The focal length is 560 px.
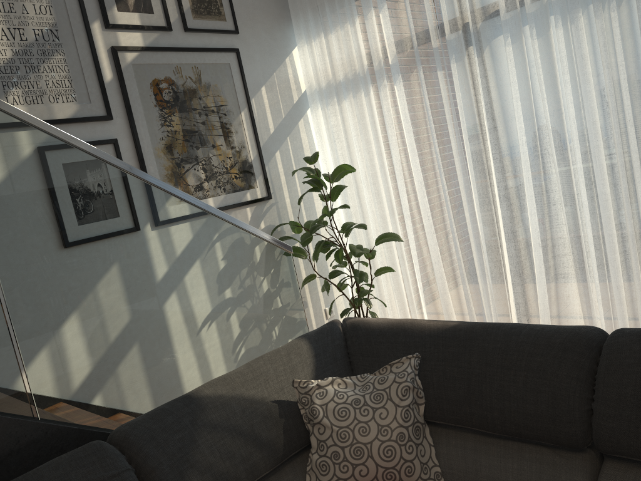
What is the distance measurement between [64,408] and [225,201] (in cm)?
197

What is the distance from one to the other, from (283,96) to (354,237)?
109cm

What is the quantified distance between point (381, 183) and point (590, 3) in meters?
1.56

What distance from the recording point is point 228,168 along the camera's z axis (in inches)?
136

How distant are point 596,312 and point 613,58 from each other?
1313 millimetres

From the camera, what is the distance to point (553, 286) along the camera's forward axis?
3080mm

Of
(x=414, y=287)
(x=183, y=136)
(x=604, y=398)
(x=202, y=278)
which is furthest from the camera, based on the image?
(x=414, y=287)

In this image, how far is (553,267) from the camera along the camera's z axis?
3.08m

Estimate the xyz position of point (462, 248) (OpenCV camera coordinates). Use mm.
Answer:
(880, 52, 3431)

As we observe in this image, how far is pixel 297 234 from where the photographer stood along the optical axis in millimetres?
3850

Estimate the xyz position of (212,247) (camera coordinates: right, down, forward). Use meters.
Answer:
(-0.38, 0.02, 1.97)

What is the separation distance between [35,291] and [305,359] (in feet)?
2.76

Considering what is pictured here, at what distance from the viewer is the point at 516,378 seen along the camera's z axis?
149 cm

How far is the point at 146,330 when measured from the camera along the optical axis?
5.82 ft

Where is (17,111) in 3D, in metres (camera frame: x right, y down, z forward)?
(-0.84, -0.36, 1.54)

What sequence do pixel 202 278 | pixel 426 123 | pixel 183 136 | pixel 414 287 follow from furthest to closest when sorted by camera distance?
pixel 414 287 → pixel 426 123 → pixel 183 136 → pixel 202 278

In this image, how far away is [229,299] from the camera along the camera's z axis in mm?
2009

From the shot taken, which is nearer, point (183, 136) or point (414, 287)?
point (183, 136)

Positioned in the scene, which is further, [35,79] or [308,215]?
[308,215]

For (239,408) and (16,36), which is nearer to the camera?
(239,408)

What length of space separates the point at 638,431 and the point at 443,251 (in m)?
2.30

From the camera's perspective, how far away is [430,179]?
11.4 ft

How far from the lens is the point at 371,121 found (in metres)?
3.55
